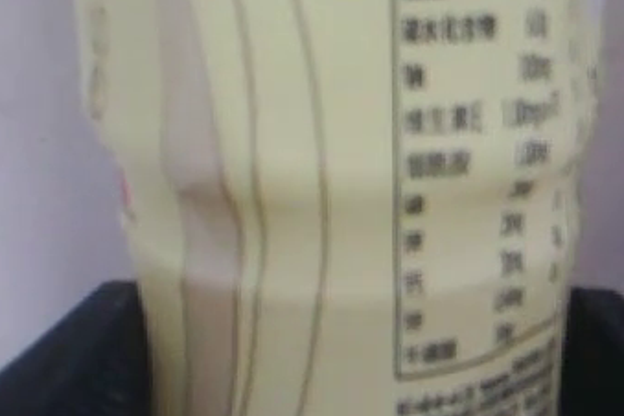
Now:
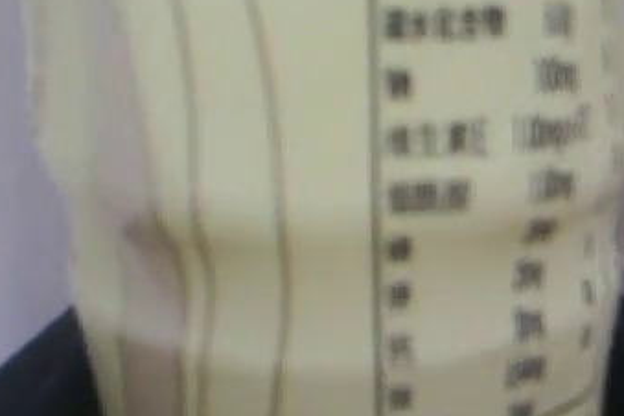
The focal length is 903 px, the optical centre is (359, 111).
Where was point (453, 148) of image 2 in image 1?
[457, 125]
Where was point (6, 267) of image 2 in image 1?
[59, 230]
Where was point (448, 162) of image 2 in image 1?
[452, 137]
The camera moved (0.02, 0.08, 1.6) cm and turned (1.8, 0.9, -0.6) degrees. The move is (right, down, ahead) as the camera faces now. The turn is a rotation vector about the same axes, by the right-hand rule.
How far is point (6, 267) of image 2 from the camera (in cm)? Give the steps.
Match in image 1: (59, 230)
Lens distortion: small
With the camera's turn undone = (59, 230) rotated by (-1.8, -0.9, 0.6) degrees = (40, 256)
Parallax in x = 40 - 6 = 34 px
Pixels from centre = 40 - 359 = -319 px
Depth = (focal length * move right - pixels from centre * move ahead) / parallax = (903 * 0.02 - (-319) * 1.6) / 34 = (18.06 - (-510.4)) / 34 = 528.46 / 34 = 15.5 cm
